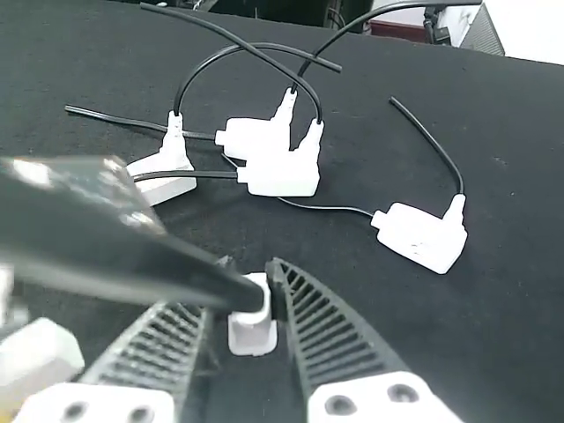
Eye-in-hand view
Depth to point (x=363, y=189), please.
291 mm
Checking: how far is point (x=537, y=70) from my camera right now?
375 mm
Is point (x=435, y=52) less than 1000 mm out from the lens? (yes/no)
Yes
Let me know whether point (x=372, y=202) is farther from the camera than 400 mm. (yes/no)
No
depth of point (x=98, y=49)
372 mm
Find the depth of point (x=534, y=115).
339 mm
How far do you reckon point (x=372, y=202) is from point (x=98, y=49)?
287 mm
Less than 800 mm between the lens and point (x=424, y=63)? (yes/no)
Yes
